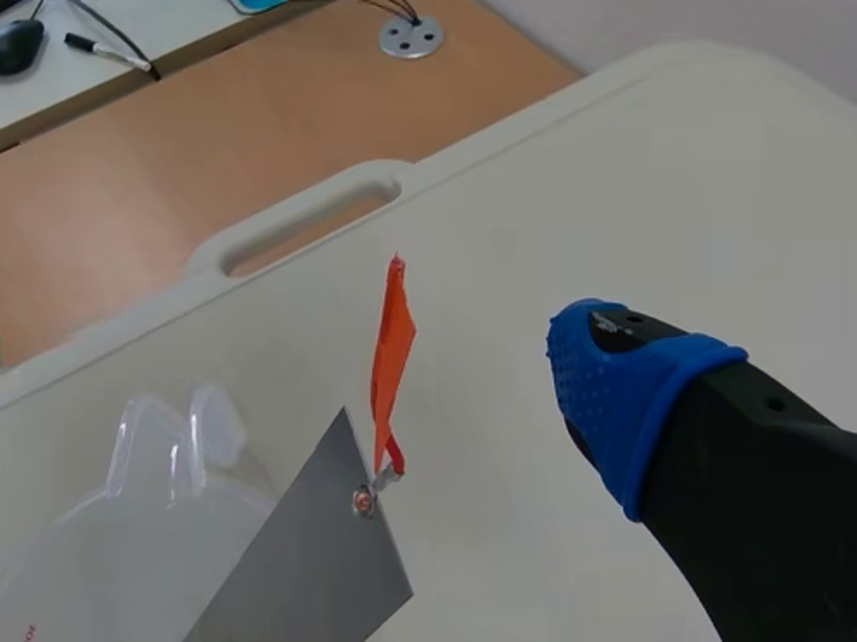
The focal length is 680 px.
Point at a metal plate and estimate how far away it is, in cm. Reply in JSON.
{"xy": [404, 40], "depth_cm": 76.2}
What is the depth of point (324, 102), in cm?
72.5
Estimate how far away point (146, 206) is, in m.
0.675
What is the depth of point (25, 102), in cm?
76.9
